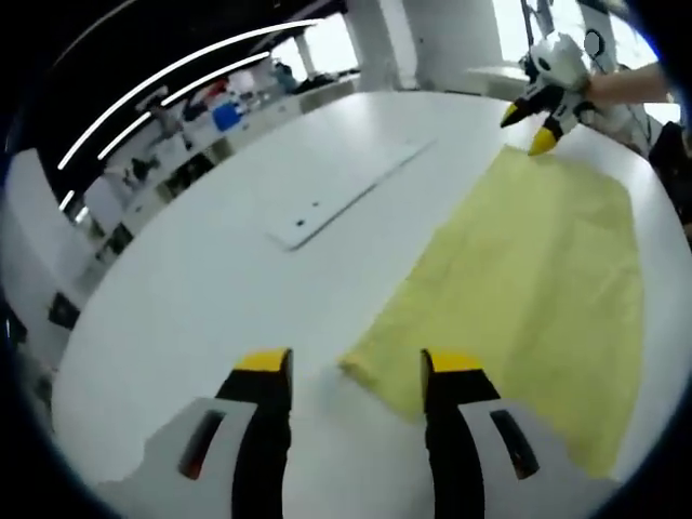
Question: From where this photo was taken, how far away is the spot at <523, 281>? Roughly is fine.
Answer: About 5 inches.

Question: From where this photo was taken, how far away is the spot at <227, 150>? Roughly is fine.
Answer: About 70 inches.

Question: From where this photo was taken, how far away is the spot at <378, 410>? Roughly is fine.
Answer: About 4 inches.

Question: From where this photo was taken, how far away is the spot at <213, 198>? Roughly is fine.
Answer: About 16 inches.

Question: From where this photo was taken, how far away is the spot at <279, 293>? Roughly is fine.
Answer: About 8 inches.

